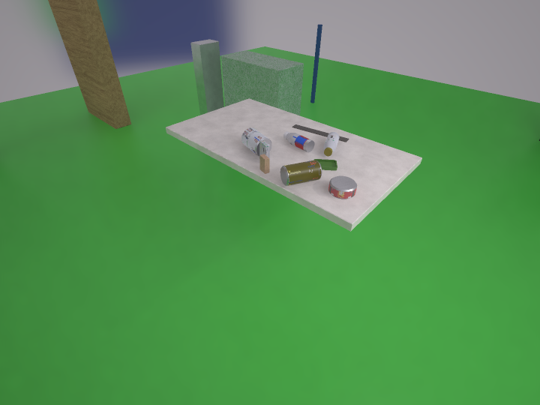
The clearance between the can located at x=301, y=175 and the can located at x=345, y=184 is 3.5 cm.
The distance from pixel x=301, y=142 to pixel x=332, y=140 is 11.9 cm.
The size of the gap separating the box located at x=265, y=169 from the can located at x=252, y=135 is 6.9 cm.
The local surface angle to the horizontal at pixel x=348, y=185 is 1°.
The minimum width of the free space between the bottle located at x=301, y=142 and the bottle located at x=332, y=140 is 3.6 cm.
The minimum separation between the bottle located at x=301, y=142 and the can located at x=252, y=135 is 9.4 cm.
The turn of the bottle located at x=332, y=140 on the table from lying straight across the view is 72°.
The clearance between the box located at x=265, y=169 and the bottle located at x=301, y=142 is 18.5 cm.
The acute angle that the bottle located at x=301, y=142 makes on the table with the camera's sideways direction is 48°.
